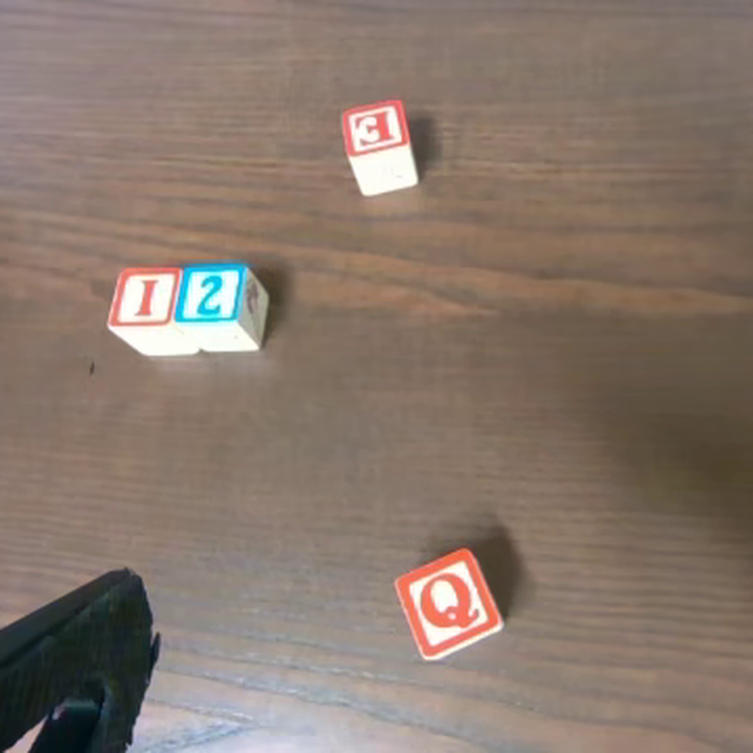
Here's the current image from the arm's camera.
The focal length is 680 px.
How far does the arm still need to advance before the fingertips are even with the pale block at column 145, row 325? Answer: 20.6 cm
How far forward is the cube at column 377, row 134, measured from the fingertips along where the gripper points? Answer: 27.1 cm
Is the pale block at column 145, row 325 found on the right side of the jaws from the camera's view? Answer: nope
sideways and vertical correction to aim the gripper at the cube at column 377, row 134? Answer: left 4.6 cm / up 4.0 cm
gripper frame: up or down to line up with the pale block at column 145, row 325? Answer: down
